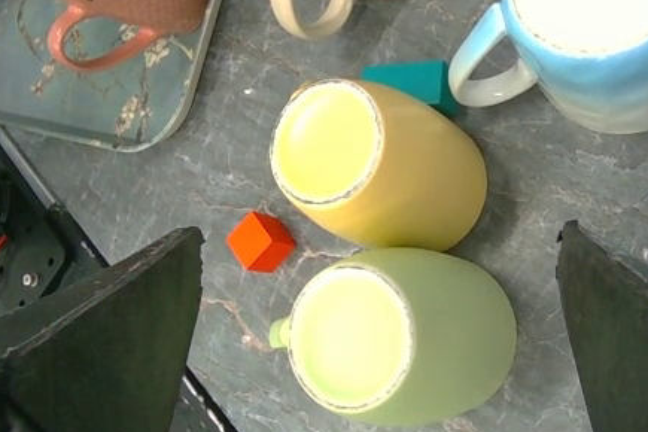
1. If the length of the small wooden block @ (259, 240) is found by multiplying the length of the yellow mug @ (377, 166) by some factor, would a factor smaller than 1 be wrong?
no
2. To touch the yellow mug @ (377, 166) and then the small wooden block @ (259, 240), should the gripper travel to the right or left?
left
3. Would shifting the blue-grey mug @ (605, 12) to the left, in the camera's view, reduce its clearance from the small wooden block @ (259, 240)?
yes
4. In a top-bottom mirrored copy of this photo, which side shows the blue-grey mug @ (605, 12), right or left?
right
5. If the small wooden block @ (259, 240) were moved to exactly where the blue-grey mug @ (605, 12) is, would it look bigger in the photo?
yes
